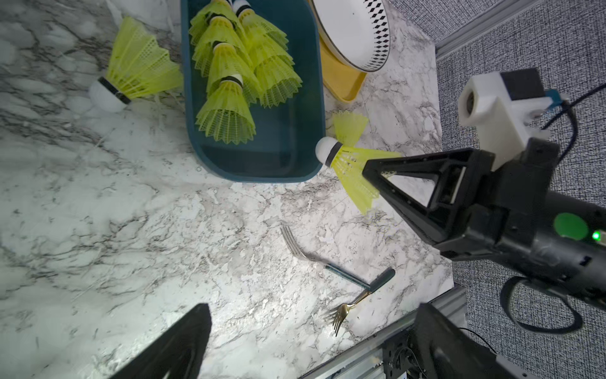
For a person standing where the camera is and facing the same way, which hand, right or left, is nearer to the shuttlecock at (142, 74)?
left
Suppose you skip the shuttlecock except when it is nearer the camera than the teal handle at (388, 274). Do you skip the shuttlecock?
no
Which direction, right or left, would the shuttlecock need to go to end up on the other side of the teal handle as seen by the camera?
right
Imagine walking toward the camera from a point far beyond both objects along its line of sight. Which would you reach second, the shuttlecock or the teal handle?
the shuttlecock
